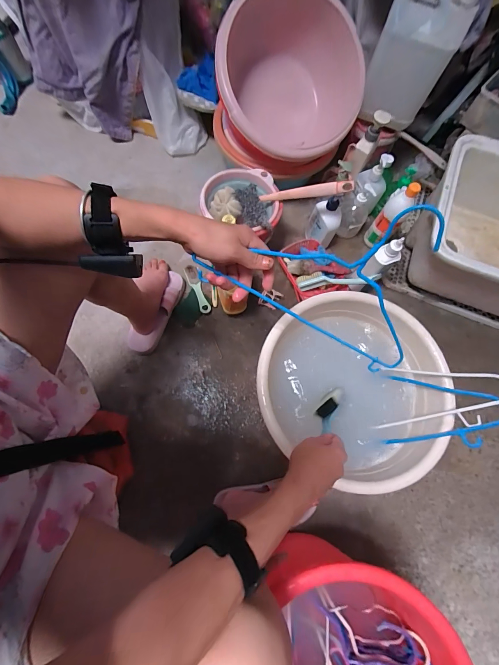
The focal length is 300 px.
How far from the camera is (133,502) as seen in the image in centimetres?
66.1

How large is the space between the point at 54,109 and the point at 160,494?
49.92 inches

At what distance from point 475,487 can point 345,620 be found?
1.587 feet

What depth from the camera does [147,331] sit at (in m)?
0.759

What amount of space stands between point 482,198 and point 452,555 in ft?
3.137

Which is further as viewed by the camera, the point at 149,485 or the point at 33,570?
the point at 149,485

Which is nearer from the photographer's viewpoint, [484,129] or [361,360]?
[361,360]

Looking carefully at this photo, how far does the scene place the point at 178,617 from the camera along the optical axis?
235mm

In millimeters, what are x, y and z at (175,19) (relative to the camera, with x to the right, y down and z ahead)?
(-209, -875, 849)

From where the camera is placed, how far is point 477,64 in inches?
38.06

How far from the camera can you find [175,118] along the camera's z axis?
940mm

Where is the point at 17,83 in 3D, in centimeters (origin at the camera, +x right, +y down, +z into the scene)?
(-79.6, -85.4, 102.1)

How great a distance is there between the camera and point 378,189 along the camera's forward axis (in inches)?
33.85

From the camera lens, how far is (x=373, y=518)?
2.339 ft

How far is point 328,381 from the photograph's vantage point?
0.587 metres

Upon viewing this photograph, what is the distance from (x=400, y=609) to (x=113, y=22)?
1.358m

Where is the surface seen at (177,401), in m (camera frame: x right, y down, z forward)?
(-0.186, 0.178, 0.752)

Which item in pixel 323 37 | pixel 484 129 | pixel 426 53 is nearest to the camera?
pixel 426 53

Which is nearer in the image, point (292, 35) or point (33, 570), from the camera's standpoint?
point (33, 570)

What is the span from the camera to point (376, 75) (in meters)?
0.746

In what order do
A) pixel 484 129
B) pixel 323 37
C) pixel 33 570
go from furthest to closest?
pixel 484 129
pixel 323 37
pixel 33 570

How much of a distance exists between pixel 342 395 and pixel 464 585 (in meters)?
0.564

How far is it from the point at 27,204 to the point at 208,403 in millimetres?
566
